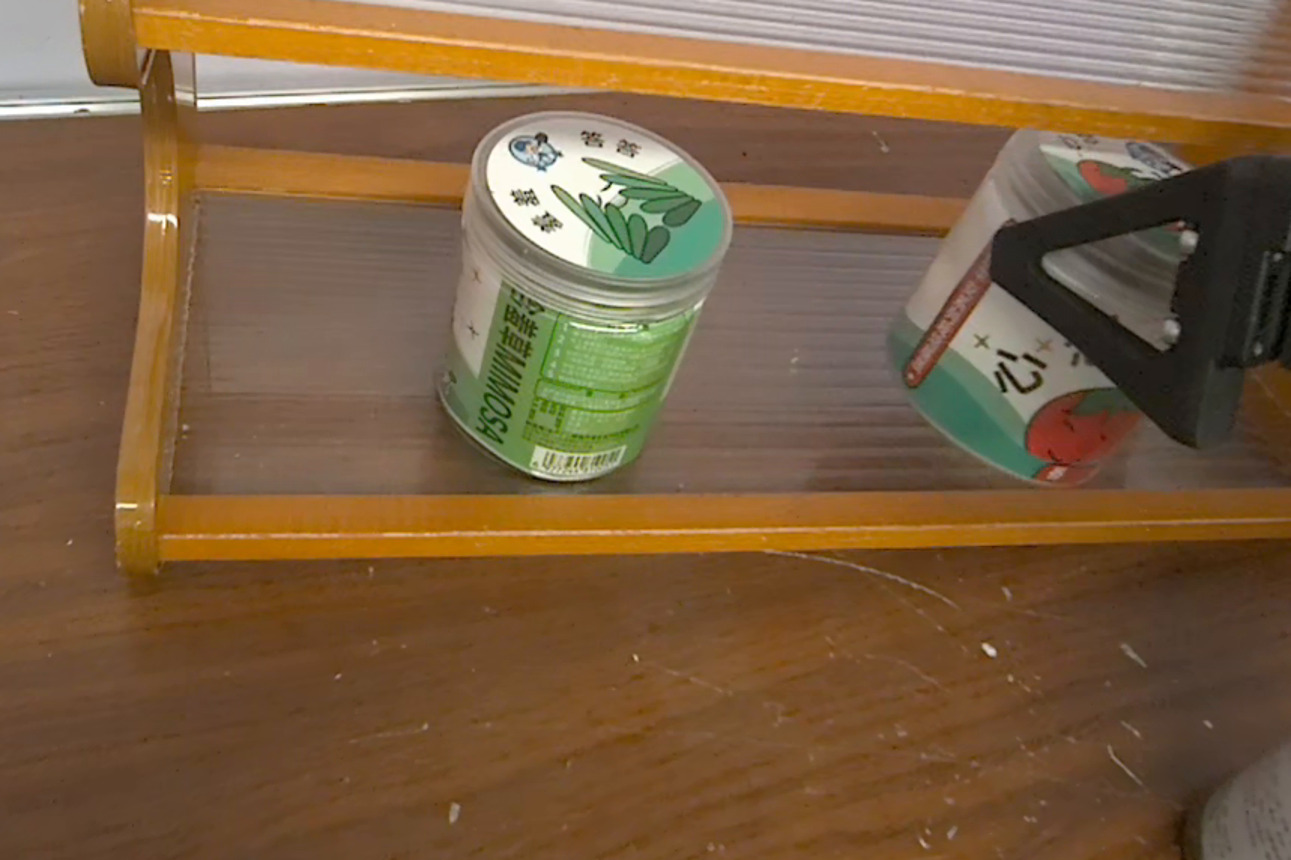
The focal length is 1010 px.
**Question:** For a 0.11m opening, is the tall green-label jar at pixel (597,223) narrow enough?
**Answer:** Yes

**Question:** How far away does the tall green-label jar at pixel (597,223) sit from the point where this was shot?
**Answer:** 30.5cm

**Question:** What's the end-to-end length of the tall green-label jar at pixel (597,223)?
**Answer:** 11.2cm

